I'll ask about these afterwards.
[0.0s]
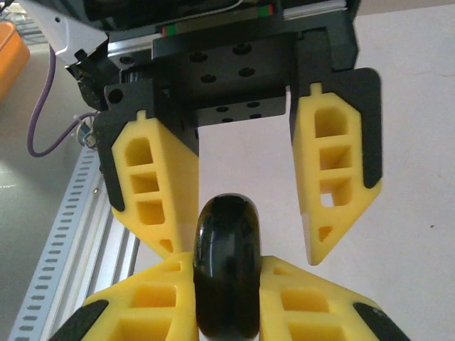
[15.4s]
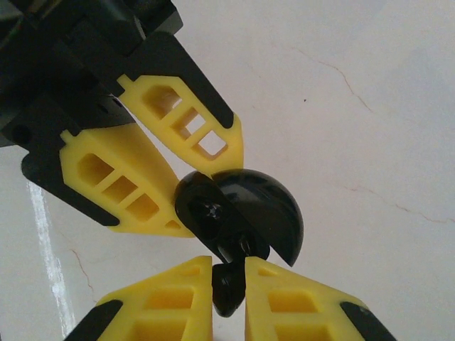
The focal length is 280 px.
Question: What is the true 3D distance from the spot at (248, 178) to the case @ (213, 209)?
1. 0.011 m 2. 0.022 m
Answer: 2

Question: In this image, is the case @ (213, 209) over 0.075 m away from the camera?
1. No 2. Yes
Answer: 2

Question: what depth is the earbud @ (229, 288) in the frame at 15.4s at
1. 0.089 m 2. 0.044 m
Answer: 1

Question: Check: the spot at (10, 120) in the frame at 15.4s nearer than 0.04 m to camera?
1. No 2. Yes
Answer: 1

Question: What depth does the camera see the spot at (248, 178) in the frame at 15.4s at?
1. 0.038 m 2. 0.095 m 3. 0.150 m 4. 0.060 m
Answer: 2

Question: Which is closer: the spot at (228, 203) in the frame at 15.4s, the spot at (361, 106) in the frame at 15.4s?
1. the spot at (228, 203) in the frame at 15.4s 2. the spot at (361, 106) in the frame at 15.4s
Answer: 1

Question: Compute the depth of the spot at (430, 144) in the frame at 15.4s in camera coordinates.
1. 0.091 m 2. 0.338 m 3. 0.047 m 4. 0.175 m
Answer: 2

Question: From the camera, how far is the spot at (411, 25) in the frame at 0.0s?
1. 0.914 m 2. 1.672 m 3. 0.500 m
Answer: 3

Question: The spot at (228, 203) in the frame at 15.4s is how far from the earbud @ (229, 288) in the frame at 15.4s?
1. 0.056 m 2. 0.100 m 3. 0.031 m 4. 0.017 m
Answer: 3

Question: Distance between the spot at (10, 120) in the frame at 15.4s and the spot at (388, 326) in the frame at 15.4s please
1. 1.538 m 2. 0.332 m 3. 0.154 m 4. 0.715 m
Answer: 2

